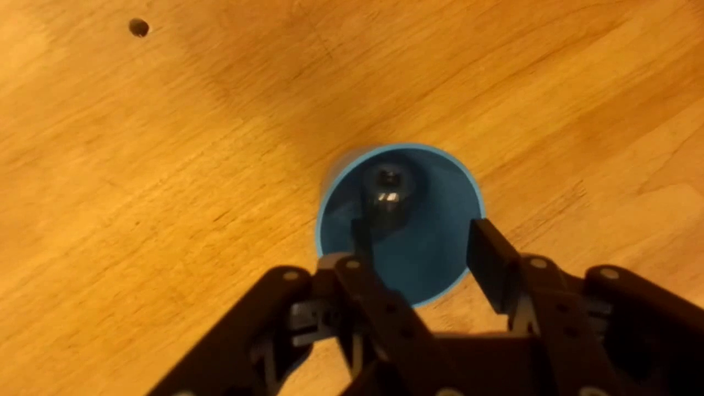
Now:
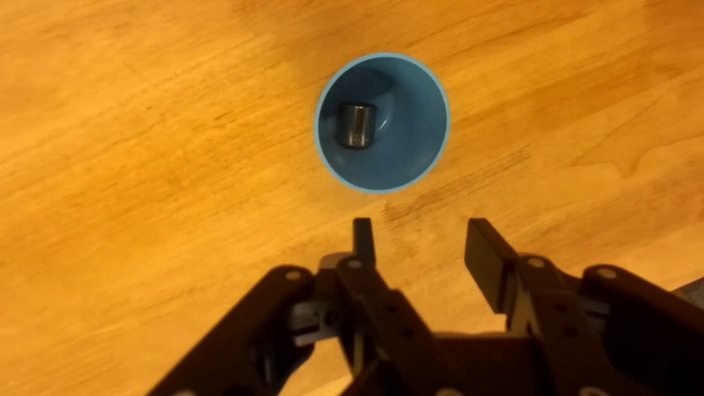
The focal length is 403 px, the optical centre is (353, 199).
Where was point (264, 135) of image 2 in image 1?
[273, 227]
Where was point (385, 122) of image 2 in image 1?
moved
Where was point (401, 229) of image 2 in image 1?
[449, 302]
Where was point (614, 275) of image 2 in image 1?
on the gripper
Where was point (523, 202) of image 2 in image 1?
[588, 247]
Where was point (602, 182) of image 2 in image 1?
[678, 206]
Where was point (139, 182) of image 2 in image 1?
[139, 307]
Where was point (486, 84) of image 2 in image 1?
[519, 123]
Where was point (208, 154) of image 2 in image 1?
[212, 261]
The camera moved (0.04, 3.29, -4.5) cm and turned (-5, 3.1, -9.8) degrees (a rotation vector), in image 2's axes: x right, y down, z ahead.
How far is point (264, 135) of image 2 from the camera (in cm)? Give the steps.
Match in image 1: (273, 227)
Lens distortion: small
Corrected for the turn = (273, 227) rotated by (5, -3.1, 9.8) degrees = (250, 176)
Disparity in y = 176 - 135 = 41 px
Pixels from centre = 176 - 199 = -23 px
Depth = (focal length × move down - pixels from centre × move ahead) / disparity = (403 × 3.29 - (-23) × (-4.5)) / 41 = (1325.87 - 103.5) / 41 = 1222.37 / 41 = 29.8 cm
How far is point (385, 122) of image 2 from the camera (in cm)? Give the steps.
Match in image 1: it moved, so can't triangulate
Estimated depth ≈ 28.7 cm
